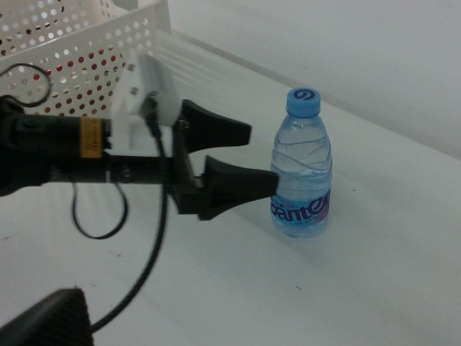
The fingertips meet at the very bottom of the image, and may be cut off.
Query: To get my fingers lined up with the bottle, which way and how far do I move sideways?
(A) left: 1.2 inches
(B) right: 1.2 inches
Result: B
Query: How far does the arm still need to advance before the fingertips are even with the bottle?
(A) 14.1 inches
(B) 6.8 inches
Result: A
